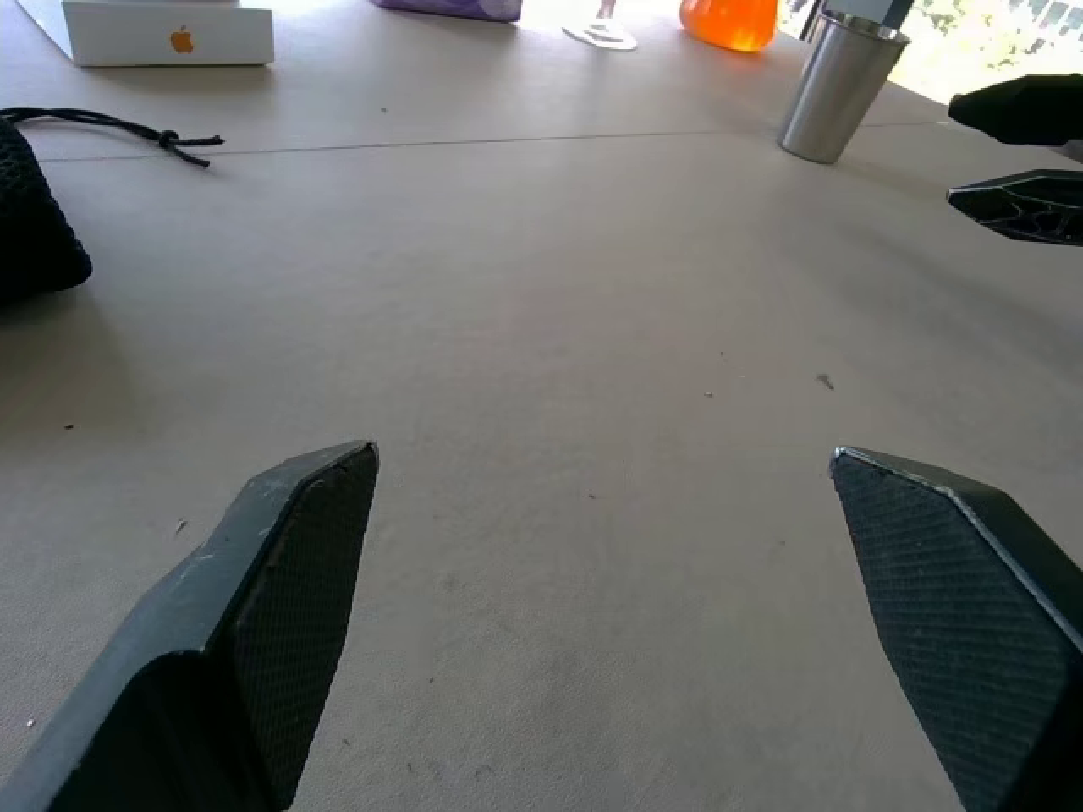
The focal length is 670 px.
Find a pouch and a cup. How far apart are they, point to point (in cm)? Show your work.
Pouch: at (26, 213), depth ≈ 19.0 cm
Cup: at (838, 85), depth ≈ 44.6 cm
Difference in the image plane ≈ 38.3 cm
Depth difference = 44.6 - 19.0 = 25.6 cm
Total distance = √(difference in the image plane² + depth difference²) = √(38.3² + 25.6²) = 46.1 cm
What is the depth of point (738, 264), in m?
0.334
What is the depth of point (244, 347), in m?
0.214
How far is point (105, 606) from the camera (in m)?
0.145
